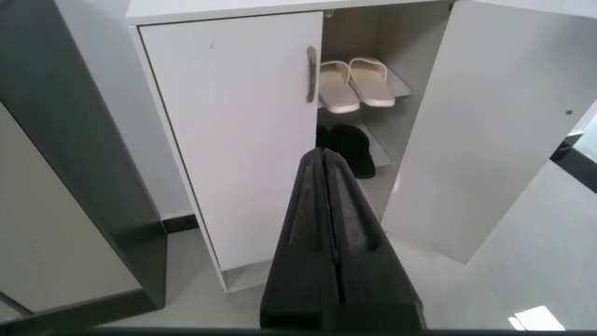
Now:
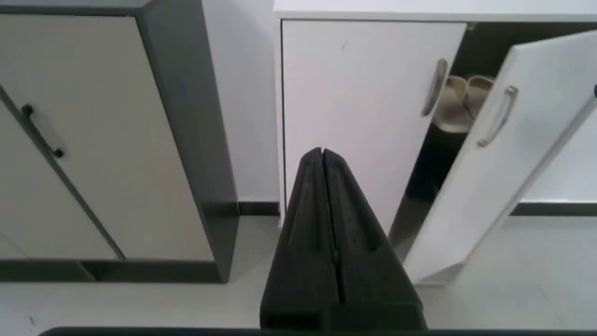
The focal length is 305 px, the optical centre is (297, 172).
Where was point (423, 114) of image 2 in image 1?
[308, 101]
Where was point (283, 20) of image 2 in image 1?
[139, 26]
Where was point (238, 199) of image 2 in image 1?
[161, 217]
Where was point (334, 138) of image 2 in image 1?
[230, 136]
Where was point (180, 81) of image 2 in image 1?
[47, 105]
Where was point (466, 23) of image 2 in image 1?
[323, 11]
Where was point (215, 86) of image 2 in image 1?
[103, 104]
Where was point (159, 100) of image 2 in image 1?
[21, 129]
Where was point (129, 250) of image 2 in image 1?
[34, 303]
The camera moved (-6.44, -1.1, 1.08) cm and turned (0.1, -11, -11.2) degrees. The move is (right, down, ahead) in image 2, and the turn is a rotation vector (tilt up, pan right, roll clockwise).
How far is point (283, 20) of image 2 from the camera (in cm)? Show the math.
Same point in image 1: (139, 26)
Lens distortion: small
Corrected for the turn = (139, 26) rotated by (-0.1, 11, 11.2) degrees = (235, 16)
Disparity in x = 235 - 283 = -48 px
Pixels from centre = 235 - 297 = -62 px
Depth = (focal length * move right - pixels from centre * move ahead) / disparity = (305 * (-6.44) - (-62) * 1.08) / (-48) = (-1964.2 - (-66.96)) / (-48) = -1897.24 / (-48) = 39.5 cm
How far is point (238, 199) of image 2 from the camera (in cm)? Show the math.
Same point in image 1: (161, 217)
Lens distortion: small
Corrected for the turn = (161, 217) rotated by (-0.1, 11, 11.2) degrees = (220, 195)
Disparity in x = 220 - 238 = -18 px
Pixels from centre = 220 - 297 = -77 px
Depth = (focal length * move right - pixels from centre * move ahead) / disparity = (305 * (-6.44) - (-77) * 1.08) / (-18) = (-1964.2 - (-83.16)) / (-18) = -1881.04 / (-18) = 104.5 cm
